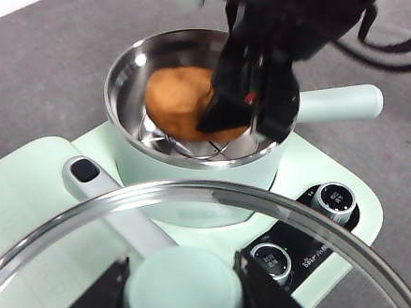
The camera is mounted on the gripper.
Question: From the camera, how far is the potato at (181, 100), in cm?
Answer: Roughly 33.7 centimetres from the viewpoint.

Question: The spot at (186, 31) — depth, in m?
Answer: The spot at (186, 31) sits about 0.391 metres away.

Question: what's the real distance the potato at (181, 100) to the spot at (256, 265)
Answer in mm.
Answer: They're about 242 millimetres apart.

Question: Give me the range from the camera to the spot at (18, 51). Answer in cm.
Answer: The camera is 57.6 centimetres from the spot at (18, 51).

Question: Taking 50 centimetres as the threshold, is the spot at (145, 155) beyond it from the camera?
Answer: no

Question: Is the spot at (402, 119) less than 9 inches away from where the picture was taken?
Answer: no

